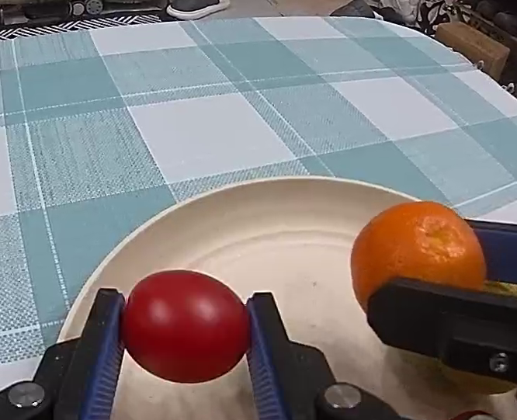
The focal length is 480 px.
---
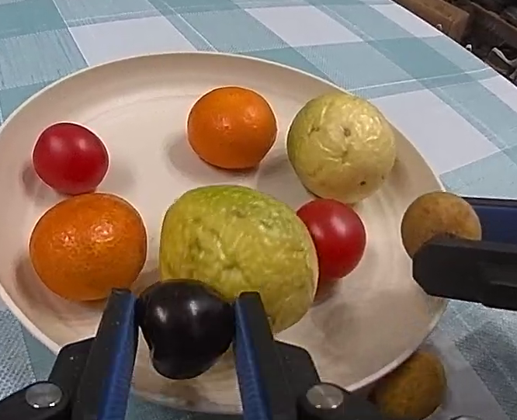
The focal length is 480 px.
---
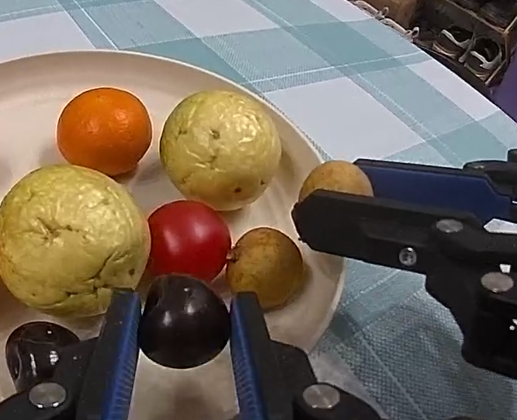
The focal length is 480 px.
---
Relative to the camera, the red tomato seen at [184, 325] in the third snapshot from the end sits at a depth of 4 inches.
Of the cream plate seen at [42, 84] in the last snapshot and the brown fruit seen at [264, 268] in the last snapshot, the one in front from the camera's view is the brown fruit.
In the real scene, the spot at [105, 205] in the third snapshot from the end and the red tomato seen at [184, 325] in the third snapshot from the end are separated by 6 inches, point to point.
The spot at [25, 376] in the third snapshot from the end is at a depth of 6 inches.
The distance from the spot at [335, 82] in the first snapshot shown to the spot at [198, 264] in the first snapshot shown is 9 inches.
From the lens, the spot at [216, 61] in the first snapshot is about 15 inches away.
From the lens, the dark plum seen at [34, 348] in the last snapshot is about 5 inches away.
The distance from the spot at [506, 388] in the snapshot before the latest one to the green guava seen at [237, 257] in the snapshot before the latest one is 6 inches.
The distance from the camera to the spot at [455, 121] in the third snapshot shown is 14 inches.
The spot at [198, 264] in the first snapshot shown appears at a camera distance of 8 inches.
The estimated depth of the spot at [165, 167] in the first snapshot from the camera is 11 inches.
